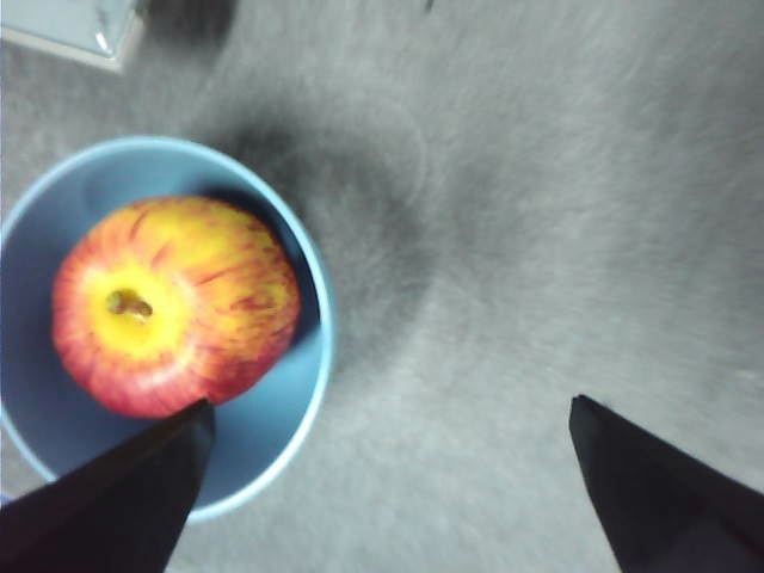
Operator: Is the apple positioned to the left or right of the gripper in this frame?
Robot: My answer: left.
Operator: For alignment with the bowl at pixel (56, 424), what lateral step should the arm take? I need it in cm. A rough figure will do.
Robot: My estimate is 12 centimetres to the left.
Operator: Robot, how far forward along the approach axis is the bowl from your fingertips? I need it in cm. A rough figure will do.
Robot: Approx. 5 centimetres.
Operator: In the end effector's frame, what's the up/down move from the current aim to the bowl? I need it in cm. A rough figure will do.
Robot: 4 centimetres down in the wrist view.
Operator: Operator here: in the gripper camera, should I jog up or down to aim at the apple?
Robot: Move the hand up.
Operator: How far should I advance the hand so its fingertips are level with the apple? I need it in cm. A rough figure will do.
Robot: It's 4 centimetres.
